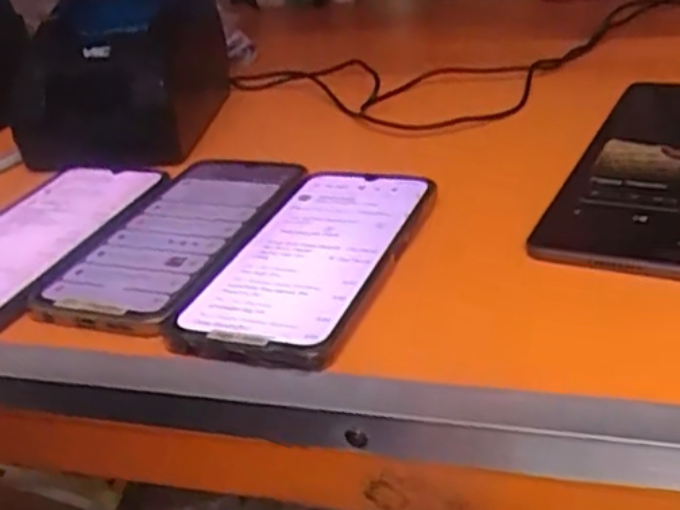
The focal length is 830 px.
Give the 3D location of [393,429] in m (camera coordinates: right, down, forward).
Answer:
(0.020, 0.065, 0.307)

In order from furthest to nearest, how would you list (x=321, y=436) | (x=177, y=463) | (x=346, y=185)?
(x=346, y=185)
(x=177, y=463)
(x=321, y=436)

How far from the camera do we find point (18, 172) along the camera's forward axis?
58.5 cm

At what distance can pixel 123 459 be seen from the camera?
1.185 ft

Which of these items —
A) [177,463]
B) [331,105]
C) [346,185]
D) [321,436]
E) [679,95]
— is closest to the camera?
[321,436]

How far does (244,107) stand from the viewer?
2.303 feet

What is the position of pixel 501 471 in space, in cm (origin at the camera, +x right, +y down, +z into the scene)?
(5.9, 7.9, 30.1)

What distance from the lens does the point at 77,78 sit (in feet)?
1.863

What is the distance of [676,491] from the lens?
0.284 m

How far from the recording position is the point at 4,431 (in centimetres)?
37.6

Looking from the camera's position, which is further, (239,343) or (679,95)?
(679,95)

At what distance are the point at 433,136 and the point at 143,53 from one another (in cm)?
20.7

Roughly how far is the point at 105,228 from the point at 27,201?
0.280 feet

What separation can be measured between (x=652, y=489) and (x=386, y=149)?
35.5cm

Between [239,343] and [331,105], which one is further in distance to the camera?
[331,105]

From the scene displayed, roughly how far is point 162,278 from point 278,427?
11.7 cm

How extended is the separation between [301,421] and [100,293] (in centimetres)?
13.5

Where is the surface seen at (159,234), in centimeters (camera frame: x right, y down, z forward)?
(-9.6, -1.1, 44.4)

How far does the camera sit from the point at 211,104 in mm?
721

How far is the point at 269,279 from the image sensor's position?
15.38 inches

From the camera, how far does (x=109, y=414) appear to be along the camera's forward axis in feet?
1.143

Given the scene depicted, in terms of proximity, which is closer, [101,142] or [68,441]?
[68,441]

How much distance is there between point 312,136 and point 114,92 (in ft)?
0.525
